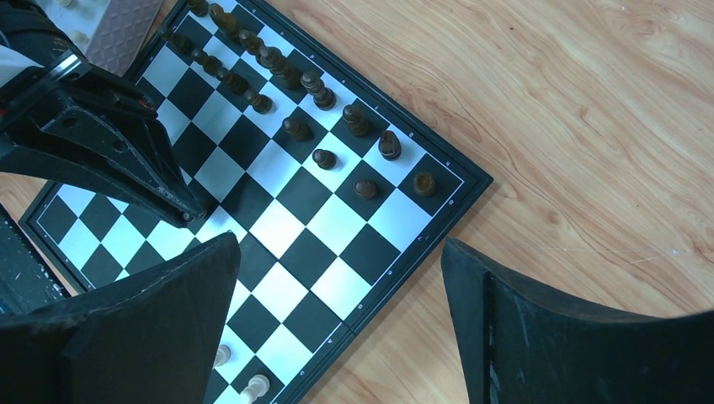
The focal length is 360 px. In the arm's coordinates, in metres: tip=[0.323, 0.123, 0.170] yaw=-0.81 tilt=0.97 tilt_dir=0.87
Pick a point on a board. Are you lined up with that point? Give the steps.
Board: at (335, 246)
Spot straight below the gripper: (377, 237)
Gap right in the image ≈ -0.033 m
Gap up in the image ≈ -0.007 m
Image right, in the arm's axes = (cos(yaw), sin(yaw)) = (cos(-0.81), sin(-0.81)) = (0.689, -0.724)
Image up, in the arm's axes = (-sin(yaw), cos(yaw)) = (0.724, 0.689)
Move = gap right · image right + gap up · image up = -0.033 · (0.689, -0.724) + (-0.007) · (0.724, 0.689) = (-0.028, 0.019) m
Goal = tip + move = (0.323, 0.123) + (-0.028, 0.019) = (0.295, 0.142) m
Distance to move = √((-0.028)² + 0.019²) = 0.034 m
Lined up (within 0.02 m)? 0.034 ≥ 0.02, so no
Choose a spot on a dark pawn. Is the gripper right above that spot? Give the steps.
Dark pawn: at (323, 94)
Spot straight below the gripper: (377, 237)
Gap right in the image ≈ -0.036 m
Gap up in the image ≈ 0.107 m
Image right, in the arm's axes = (cos(yaw), sin(yaw)) = (cos(-0.81), sin(-0.81)) = (0.689, -0.724)
Image up, in the arm's axes = (-sin(yaw), cos(yaw)) = (0.724, 0.689)
Move = gap right · image right + gap up · image up = -0.036 · (0.689, -0.724) + 0.107 · (0.724, 0.689) = (0.053, 0.100) m
Goal = tip + move = (0.323, 0.123) + (0.053, 0.100) = (0.376, 0.223) m
Distance to move = √(0.053² + 0.100²) = 0.113 m
Lined up (within 0.02 m)? 0.113 ≥ 0.02, so no
